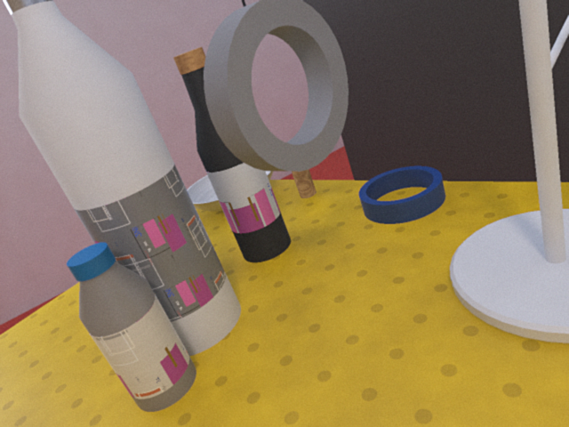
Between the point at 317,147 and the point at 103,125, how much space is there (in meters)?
0.152

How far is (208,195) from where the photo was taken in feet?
2.389

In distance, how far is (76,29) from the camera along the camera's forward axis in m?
0.320

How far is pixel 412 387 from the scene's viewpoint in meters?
0.289

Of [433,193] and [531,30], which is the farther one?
[433,193]

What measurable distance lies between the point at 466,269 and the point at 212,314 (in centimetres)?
21.5

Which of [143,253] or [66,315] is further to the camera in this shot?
[66,315]

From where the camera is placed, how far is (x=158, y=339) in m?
0.333

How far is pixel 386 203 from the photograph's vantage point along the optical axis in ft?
1.552

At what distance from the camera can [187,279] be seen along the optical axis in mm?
370

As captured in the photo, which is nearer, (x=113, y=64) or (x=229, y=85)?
(x=229, y=85)

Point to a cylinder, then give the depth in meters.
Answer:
[304, 183], 0.606 meters

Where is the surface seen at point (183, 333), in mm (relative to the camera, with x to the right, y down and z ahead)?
(-87, 103, 383)

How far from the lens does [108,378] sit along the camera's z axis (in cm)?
40.4

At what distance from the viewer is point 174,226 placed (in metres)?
0.357

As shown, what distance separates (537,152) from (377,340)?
0.173 meters

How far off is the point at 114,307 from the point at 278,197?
37.2 cm

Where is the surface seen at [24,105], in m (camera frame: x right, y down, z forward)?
(-0.182, -0.075, 0.309)

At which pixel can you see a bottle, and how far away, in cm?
(234,177), 45.6 cm
